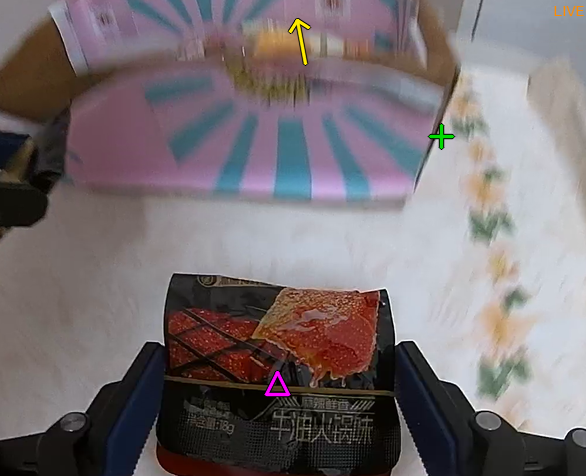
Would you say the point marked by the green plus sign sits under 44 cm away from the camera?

yes

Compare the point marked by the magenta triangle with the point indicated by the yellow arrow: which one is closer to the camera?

the point marked by the magenta triangle

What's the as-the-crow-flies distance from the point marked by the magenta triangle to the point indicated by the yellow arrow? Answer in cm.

approx. 27.7 cm

